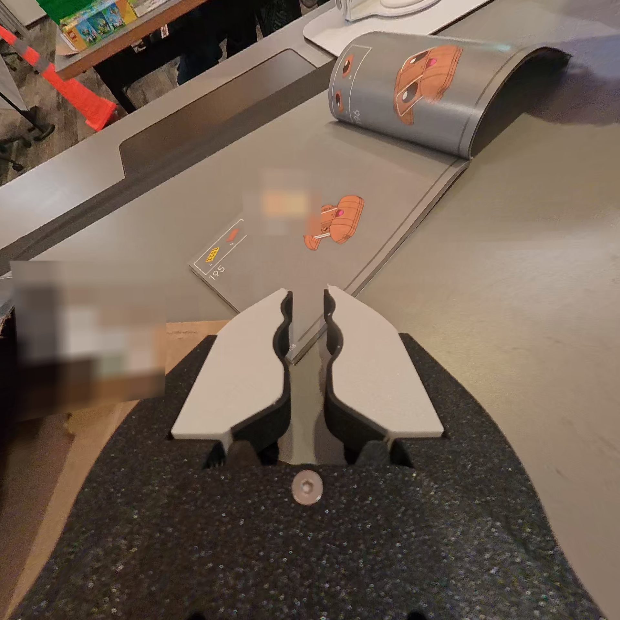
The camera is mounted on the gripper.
<question>What's the depth to the spot at x=244, y=54?
A: 36.1 centimetres
B: 64.7 centimetres
C: 115.8 centimetres
D: 20.2 centimetres</question>
<answer>A</answer>
<question>Estimate the distance that separates the spot at x=149, y=7 and the spot at x=477, y=269.
A: 353.4 centimetres
B: 757.7 centimetres
C: 164.9 centimetres</question>
<answer>C</answer>
<question>Between the spot at x=149, y=7 and the spot at x=477, y=269, which is at greater depth?
A: the spot at x=477, y=269
B: the spot at x=149, y=7</question>
<answer>B</answer>
